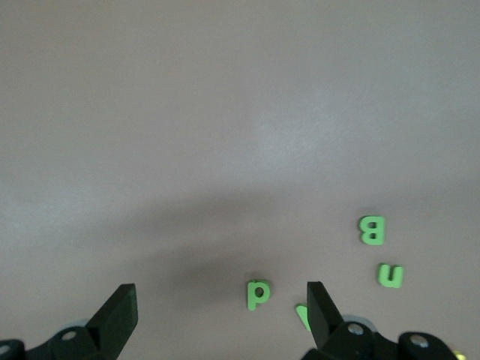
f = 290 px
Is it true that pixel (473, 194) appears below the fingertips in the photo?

No

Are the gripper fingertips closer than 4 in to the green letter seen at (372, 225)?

No

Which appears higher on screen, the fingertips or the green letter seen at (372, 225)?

The green letter seen at (372, 225)

